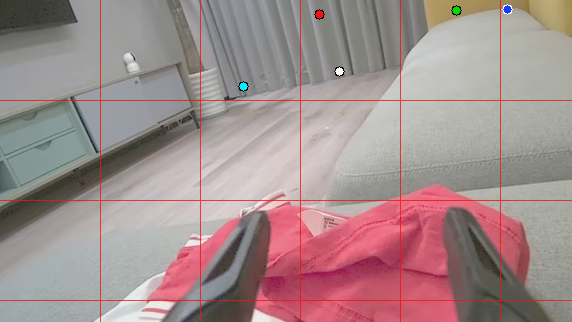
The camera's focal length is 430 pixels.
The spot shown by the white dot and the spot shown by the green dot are 146 cm apart.
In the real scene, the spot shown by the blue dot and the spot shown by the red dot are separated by 185 cm, point to point.
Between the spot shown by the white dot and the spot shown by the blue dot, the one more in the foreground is the spot shown by the blue dot.
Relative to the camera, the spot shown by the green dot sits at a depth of 265 cm.
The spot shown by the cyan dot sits 439 cm from the camera.
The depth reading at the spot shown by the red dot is 387 cm.
